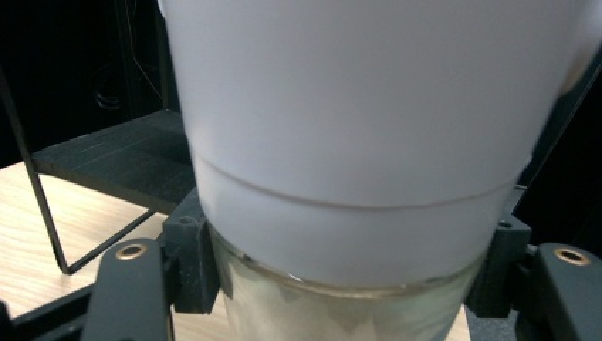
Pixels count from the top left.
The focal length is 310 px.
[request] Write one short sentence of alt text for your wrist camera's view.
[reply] A pale, cup-like object fills the view between dark gripper fingers, with a black stand on a light wooden surface behind.
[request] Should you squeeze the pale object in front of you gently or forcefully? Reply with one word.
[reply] Gently
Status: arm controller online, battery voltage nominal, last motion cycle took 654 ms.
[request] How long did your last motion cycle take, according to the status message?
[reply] The last motion cycle took 654 ms.
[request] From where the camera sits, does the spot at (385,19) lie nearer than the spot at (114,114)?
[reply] Yes
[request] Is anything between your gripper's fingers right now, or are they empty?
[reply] Something is between them
